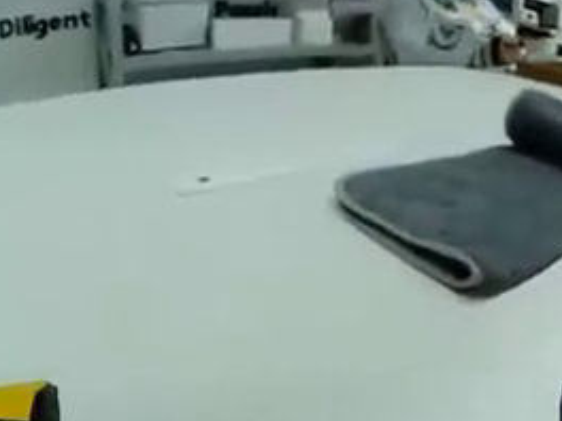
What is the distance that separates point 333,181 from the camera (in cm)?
38.6

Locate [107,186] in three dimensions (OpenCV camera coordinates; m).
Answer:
(-0.154, -0.021, 0.381)

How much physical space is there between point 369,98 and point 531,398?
65.1 centimetres

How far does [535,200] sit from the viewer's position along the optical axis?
0.325 meters

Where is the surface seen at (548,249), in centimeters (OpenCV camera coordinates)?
(17.3, 2.7, 25.7)

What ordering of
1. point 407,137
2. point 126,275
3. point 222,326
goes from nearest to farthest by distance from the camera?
point 222,326
point 126,275
point 407,137

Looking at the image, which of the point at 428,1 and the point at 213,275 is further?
the point at 428,1

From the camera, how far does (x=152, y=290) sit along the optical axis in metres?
0.240

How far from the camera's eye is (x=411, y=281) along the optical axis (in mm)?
247

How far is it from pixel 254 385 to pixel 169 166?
289 mm

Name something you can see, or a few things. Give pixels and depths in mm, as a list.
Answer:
- seated person (433, 18): 1497 mm
- grey towel (488, 205): 316 mm
- white table (235, 298): 235 mm

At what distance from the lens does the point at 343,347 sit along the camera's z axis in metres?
0.199

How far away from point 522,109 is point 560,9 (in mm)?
4809

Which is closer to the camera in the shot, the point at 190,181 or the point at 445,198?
the point at 445,198

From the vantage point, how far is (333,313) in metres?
0.222

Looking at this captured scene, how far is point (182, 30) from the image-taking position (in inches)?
83.62

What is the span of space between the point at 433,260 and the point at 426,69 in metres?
1.126

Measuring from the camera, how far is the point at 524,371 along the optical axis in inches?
6.85
